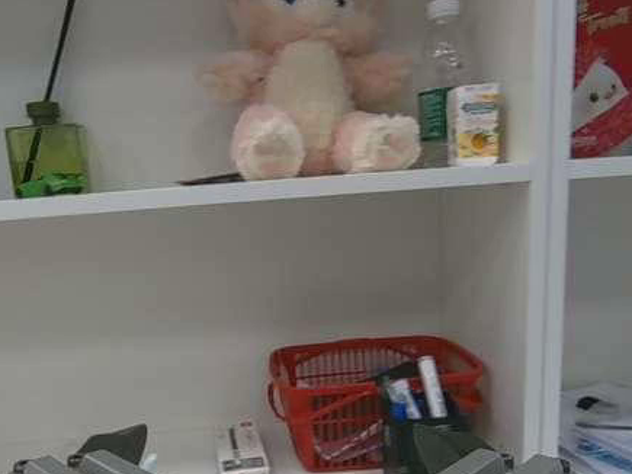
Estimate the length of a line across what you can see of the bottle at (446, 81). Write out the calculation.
Physical span ≈ 5.6 cm
Edges: (417, 83), (469, 80)
Span in pixels = √((469 - 417)² + (83 - 80)²) = 52 px
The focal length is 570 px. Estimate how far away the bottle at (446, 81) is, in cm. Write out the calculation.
Distance from the camera = focal length × physical span / span in pixels = 570 × 5.6 / 52 = 61.4 cm
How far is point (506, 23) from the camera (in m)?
0.564
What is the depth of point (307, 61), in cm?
63.2
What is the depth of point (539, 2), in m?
0.513
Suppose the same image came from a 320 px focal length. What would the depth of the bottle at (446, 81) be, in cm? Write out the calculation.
Distance from the camera = focal length × physical span / span in pixels = 320 × 5.6 / 52 = 34.5 cm
